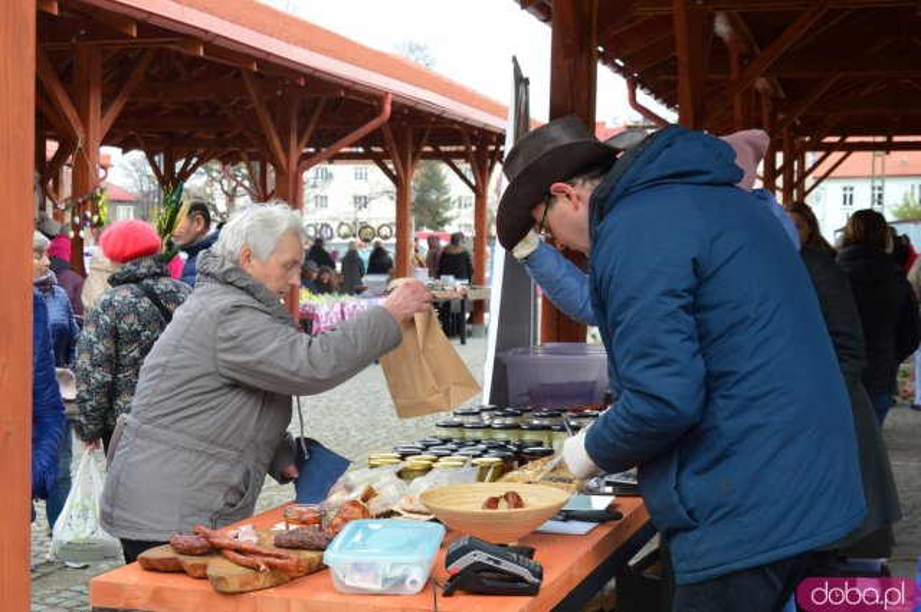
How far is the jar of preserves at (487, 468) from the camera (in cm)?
353.7
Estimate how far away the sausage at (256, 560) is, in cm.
248.4
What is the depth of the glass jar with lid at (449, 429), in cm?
425.4
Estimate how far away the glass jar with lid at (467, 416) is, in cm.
441.4
